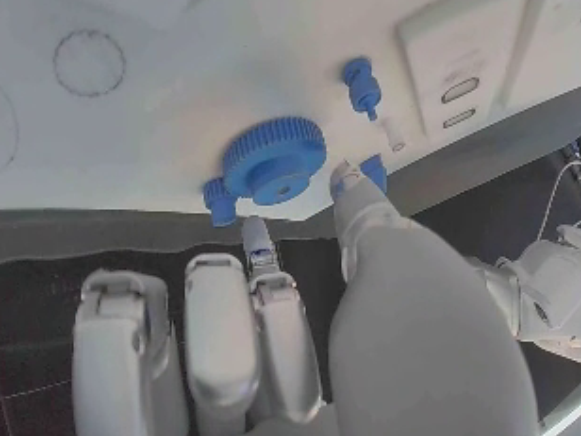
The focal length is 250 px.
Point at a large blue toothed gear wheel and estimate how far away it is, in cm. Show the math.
Position in the image: (272, 163)
Endpoints: (224, 174), (324, 149)
Span in pixels = √((324 − 224)² + (174 − 149)²) = 103 px
Physical span ≈ 5.7 cm
Depth = focal length × physical span ÷ span in pixels = 250 × 5.7 ÷ 103 = 13.8 cm
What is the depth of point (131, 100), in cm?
7.2
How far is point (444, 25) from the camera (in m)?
0.081
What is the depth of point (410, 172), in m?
0.285
